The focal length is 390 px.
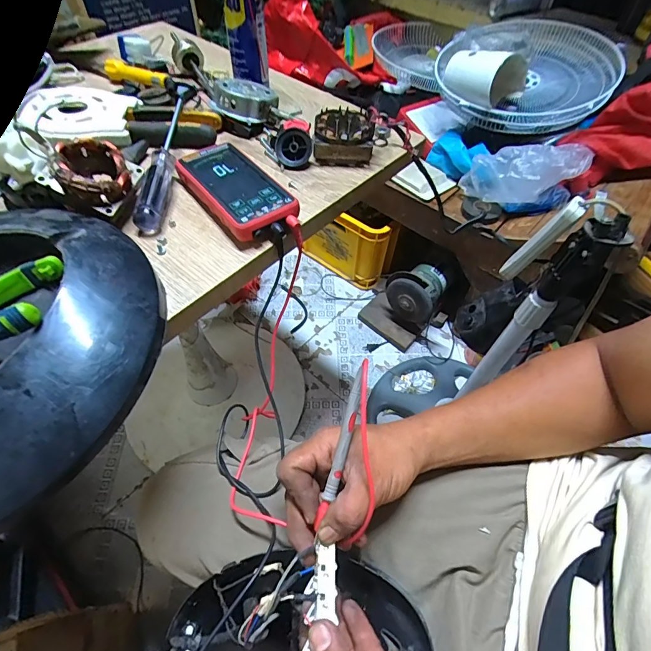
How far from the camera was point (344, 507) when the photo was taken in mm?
292

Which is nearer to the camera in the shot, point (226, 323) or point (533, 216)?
point (533, 216)

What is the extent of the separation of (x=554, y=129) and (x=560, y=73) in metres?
0.210

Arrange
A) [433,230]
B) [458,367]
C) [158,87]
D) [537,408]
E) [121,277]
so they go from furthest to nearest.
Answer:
[458,367] → [433,230] → [158,87] → [537,408] → [121,277]

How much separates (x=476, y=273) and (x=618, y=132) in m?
0.431

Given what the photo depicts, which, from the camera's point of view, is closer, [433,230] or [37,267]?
[37,267]

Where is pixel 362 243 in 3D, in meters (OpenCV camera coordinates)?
(0.113, -0.250, 1.190)

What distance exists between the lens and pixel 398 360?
119.4cm

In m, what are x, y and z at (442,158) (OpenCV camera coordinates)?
(0.302, -0.431, 1.009)

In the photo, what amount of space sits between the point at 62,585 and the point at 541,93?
1520mm

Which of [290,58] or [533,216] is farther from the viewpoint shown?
[290,58]

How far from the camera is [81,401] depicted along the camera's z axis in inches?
10.82

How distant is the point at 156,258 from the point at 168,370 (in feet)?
2.485

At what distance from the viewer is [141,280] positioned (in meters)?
0.333

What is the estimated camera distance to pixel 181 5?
0.932 metres

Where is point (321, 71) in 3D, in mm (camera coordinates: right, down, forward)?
(-11, -745, 1147)

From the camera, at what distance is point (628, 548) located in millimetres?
256

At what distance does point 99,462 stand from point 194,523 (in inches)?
29.23

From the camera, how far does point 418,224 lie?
1.059 metres

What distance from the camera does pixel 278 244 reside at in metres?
0.399

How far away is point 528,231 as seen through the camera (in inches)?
35.71

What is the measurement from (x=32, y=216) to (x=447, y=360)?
1039 millimetres

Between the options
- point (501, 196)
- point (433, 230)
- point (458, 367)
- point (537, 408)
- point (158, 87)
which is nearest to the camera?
point (537, 408)
